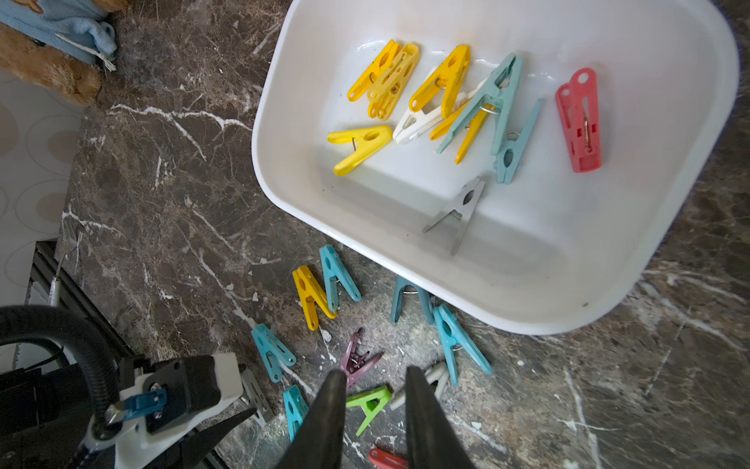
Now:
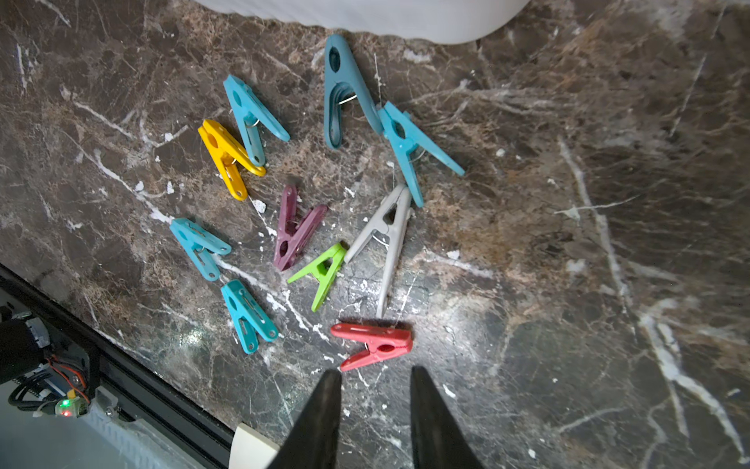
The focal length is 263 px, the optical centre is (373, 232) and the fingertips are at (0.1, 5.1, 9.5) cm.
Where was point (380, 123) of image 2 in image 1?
[433, 318]
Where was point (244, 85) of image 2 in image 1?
[334, 252]
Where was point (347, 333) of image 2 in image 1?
[381, 462]
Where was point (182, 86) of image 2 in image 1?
[283, 230]
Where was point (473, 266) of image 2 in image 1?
[490, 439]
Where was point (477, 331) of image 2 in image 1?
out of view
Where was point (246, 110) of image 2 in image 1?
[332, 273]
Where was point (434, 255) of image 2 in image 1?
[461, 420]
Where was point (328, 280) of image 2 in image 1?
[374, 414]
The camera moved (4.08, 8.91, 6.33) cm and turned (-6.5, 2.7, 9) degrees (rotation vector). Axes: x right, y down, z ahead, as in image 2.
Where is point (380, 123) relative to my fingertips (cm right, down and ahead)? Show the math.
In image 1: (433, 318)
Lens distortion: small, but non-square pixels can throw off triangulation
Estimated depth ~ 14.7 cm
Right of the camera ~ 0.4 cm
Down from the camera ~ -5.7 cm
From the fingertips = (right, down, depth) - fingertips = (0.4, -5.7, 14.7) - (0.1, 5.1, 9.5) = (0.3, -10.8, 5.2) cm
Between the fingers? no
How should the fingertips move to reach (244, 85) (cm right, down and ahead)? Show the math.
In image 1: (334, 252)
Lens distortion: small, but non-square pixels can throw off triangulation
Estimated depth ~ 17.6 cm
Right of the camera ~ -8.7 cm
Down from the camera ~ -9.2 cm
From the fingertips = (right, down, depth) - fingertips = (-8.7, -9.2, 17.6) - (0.1, 5.1, 9.5) = (-8.8, -14.3, 8.1) cm
Between the fingers? no
